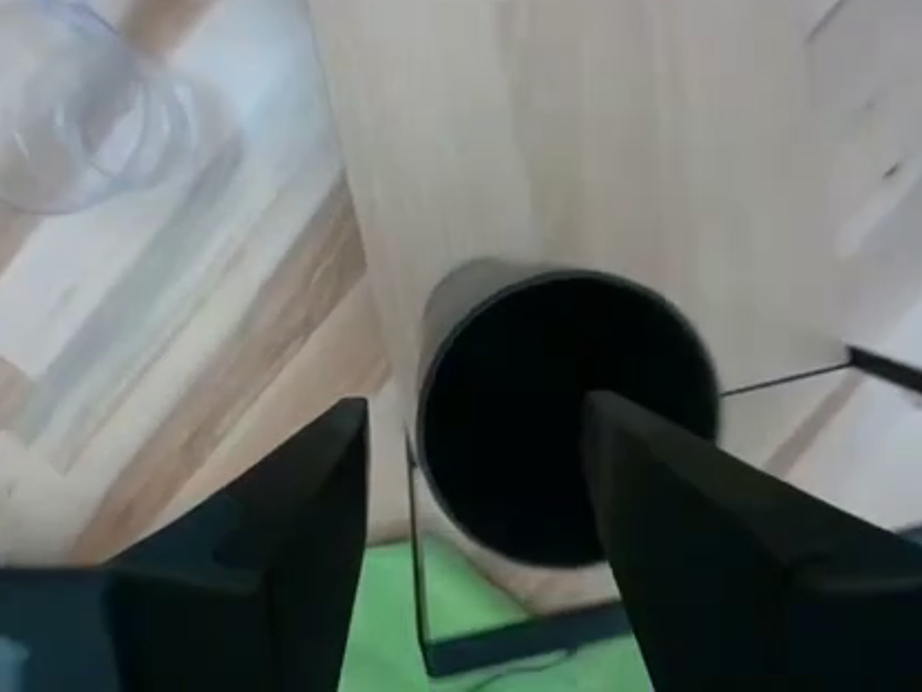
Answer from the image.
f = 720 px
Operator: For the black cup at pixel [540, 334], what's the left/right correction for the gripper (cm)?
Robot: 2.6 cm to the right
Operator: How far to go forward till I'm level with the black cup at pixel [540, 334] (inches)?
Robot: 3.3 in
